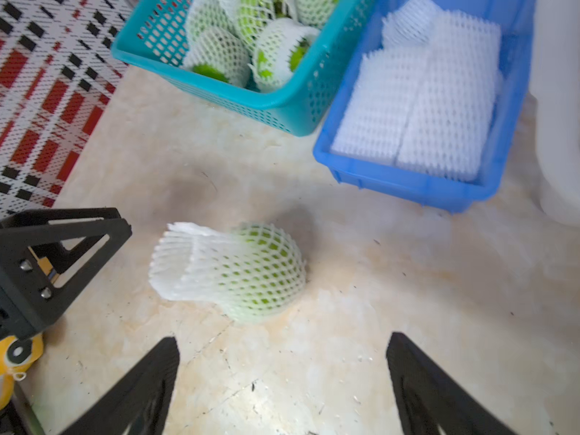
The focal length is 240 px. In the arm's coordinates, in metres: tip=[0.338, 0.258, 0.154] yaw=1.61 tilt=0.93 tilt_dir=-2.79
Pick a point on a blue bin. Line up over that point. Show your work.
Blue bin: pixel (441, 193)
Where the gripper would land: (342, 339)
Error right in the image ≈ 0.087 m
Error up in the image ≈ 0.090 m
Image right, in the arm's axes = (cos(yaw), sin(yaw)) = (cos(1.61), sin(1.61)) = (-0.039, 0.999)
Image up, in the arm's axes = (-sin(yaw), cos(yaw)) = (-0.999, -0.039)
Move = error right × image right + error up × image up = 0.087 × (-0.039, 0.999) + 0.090 × (-0.999, -0.039) = (-0.093, 0.083) m
Goal = tip + move = (0.338, 0.258) + (-0.093, 0.083) = (0.245, 0.341) m
Length of the move = √((-0.093)² + 0.083²) = 0.125 m
Already lined up (within 0.02 m)? 0.125 ≥ 0.02, so no
